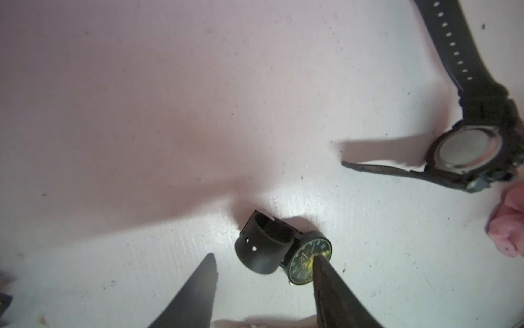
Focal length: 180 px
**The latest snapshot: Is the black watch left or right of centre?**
Right

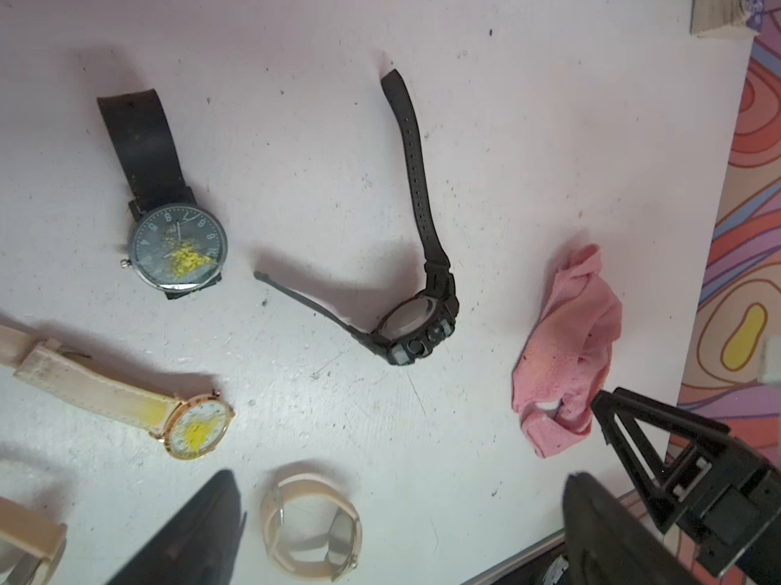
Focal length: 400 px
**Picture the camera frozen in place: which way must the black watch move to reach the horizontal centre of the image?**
Right

